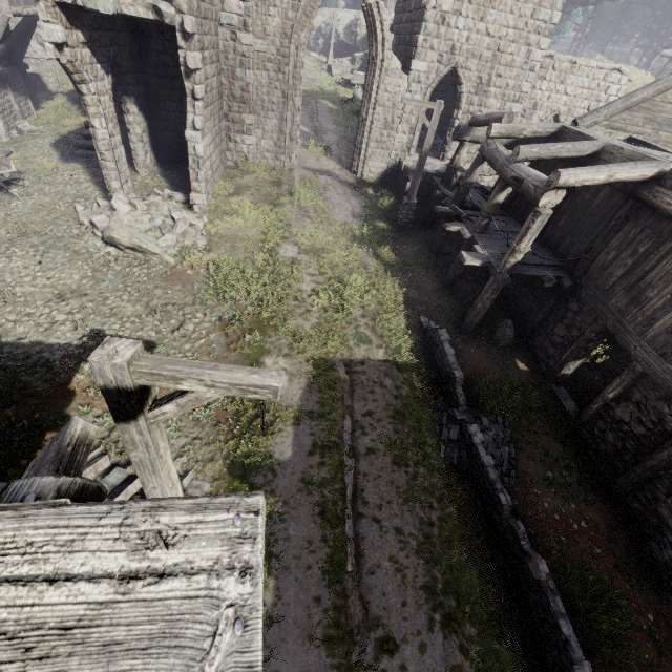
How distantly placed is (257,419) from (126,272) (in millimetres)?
6774

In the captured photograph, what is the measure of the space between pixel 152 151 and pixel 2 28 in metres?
8.09

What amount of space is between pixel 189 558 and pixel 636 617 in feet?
30.1

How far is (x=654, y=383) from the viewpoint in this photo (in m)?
7.25

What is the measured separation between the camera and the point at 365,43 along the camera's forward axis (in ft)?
131

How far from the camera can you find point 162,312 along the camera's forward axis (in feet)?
31.1

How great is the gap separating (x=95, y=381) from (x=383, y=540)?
23.7 ft

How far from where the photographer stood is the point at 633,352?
25.3 feet

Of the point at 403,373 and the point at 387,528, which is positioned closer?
the point at 387,528

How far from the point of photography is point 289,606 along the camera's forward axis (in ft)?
17.7

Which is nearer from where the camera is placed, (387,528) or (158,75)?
(387,528)

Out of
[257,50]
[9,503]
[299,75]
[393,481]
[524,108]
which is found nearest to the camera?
[9,503]

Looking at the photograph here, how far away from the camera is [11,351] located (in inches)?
317

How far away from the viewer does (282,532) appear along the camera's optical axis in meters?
6.12

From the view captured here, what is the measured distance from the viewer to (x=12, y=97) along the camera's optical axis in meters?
18.0

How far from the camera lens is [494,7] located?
47.0 ft

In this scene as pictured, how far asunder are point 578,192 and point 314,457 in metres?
10.5

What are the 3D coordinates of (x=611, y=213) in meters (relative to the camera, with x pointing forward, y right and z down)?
(8.71, 7.15, -3.17)

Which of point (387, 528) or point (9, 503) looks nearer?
point (9, 503)

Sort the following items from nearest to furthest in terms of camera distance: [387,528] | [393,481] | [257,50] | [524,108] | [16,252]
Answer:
[387,528] → [393,481] → [16,252] → [257,50] → [524,108]

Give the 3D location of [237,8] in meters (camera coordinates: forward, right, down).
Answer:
(13.27, -3.88, -12.92)

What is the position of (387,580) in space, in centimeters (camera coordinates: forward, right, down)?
(589, 91, 428)

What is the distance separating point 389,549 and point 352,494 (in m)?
1.17
